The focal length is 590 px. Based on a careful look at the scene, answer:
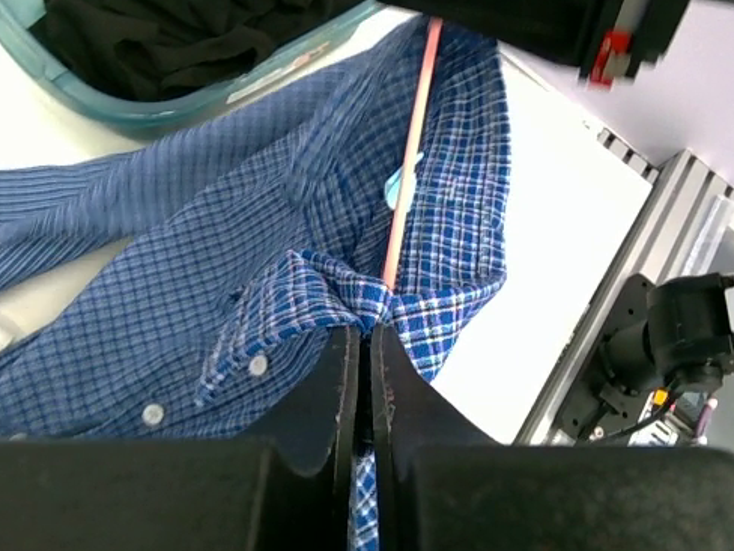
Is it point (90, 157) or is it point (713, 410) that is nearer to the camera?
point (90, 157)

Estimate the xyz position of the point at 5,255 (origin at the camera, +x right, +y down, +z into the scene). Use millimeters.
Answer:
(-259, -15, 420)

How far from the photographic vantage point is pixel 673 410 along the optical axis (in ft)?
1.875

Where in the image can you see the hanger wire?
(411, 155)

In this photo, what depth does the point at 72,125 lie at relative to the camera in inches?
20.08

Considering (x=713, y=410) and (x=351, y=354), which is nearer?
(x=351, y=354)

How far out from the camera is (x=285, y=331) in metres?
0.154

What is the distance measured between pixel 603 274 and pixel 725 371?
0.182 meters

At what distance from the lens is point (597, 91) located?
0.704 metres

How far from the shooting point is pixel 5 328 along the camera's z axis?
42.4 centimetres

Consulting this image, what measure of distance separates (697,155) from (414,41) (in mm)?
623

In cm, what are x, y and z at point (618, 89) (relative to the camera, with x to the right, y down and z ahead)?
(30.4, -22.4, 69.5)

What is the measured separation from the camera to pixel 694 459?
1.33 inches

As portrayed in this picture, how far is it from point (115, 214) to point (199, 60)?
0.496 ft

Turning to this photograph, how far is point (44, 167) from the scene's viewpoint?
0.455 metres

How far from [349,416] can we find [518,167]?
0.586 m

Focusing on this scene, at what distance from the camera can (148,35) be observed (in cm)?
47.8

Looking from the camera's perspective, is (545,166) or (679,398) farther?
(545,166)
